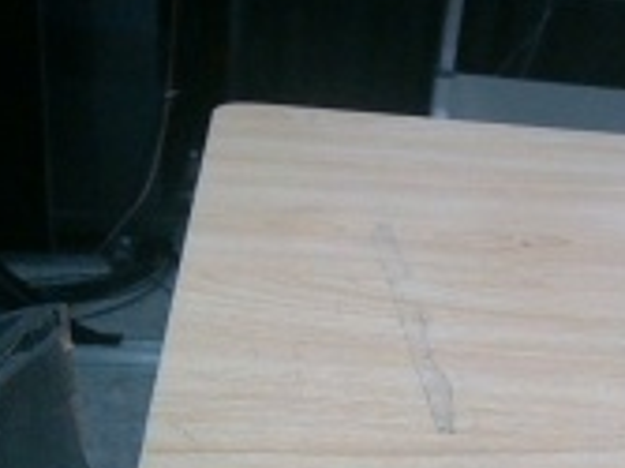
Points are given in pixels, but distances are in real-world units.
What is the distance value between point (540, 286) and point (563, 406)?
0.079m

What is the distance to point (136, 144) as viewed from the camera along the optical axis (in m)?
1.329

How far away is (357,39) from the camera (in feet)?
4.397

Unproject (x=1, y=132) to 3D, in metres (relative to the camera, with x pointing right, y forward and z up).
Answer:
(-0.468, 1.307, 0.150)

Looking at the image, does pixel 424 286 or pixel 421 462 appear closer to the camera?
pixel 421 462

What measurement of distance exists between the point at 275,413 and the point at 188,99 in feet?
3.653

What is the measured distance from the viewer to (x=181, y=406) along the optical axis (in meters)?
0.221

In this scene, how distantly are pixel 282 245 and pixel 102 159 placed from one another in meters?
1.077

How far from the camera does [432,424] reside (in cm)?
21.9

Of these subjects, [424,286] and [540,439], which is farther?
[424,286]

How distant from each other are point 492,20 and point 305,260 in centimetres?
111.6

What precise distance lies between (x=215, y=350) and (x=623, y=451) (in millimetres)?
122

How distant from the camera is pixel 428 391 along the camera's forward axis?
0.768 feet

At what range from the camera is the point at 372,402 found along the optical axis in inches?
8.95

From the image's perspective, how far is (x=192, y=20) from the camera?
1230 millimetres

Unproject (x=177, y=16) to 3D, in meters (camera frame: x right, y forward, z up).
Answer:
(-0.188, 1.223, 0.307)

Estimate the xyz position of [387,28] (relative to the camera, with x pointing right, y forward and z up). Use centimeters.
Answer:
(12.4, 133.2, 32.6)

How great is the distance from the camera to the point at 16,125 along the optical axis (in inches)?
51.38

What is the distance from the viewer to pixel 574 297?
29.6 centimetres

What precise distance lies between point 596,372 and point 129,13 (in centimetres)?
112.4
